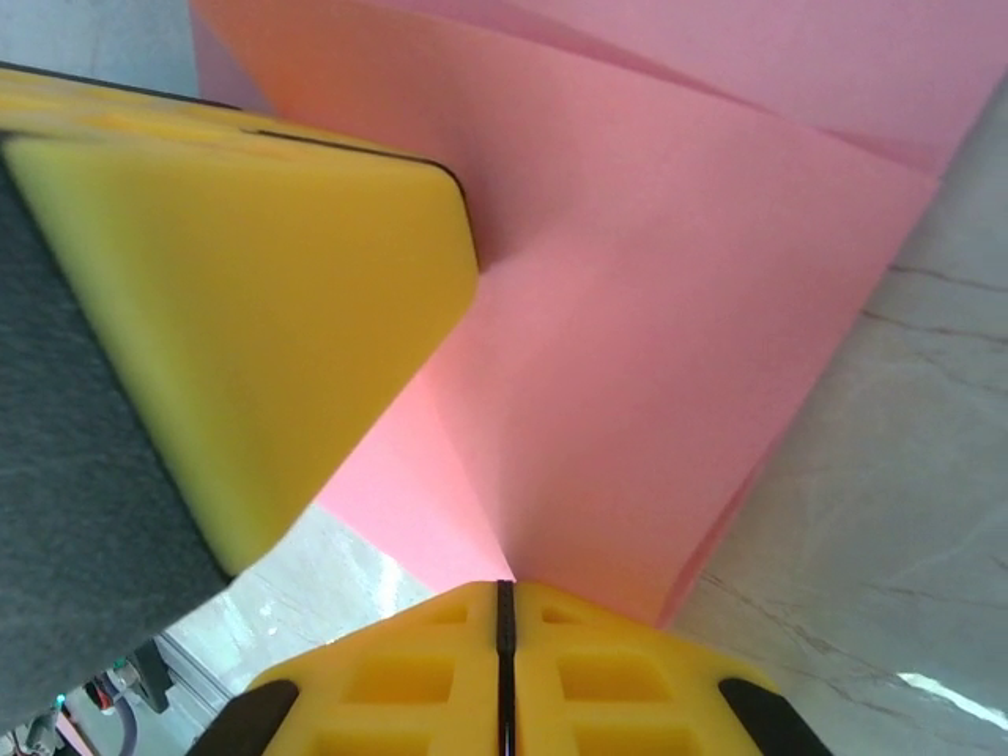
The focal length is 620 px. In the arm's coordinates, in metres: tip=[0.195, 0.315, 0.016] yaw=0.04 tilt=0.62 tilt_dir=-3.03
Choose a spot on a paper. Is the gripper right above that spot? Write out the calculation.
Paper: at (684, 244)
Where the gripper would land: (530, 585)
Offset right in the picture ≈ 0.017 m
Offset up in the picture ≈ 0.057 m
Picture right, in the arm's axes = (cos(yaw), sin(yaw)) = (cos(0.04), sin(0.04)) = (0.999, 0.040)
Picture up, in the arm's axes = (-sin(yaw), cos(yaw)) = (-0.040, 0.999)
Move = offset right * picture right + offset up * picture up = 0.017 * (0.999, 0.040) + 0.057 * (-0.040, 0.999) = (0.015, 0.058) m
New position = tip + move = (0.195, 0.315) + (0.015, 0.058) = (0.210, 0.373) m
Length of the move = sqrt(0.015^2 + 0.058^2) = 0.060 m
Lined up (within 0.02 m)? 0.060 >= 0.02, so no
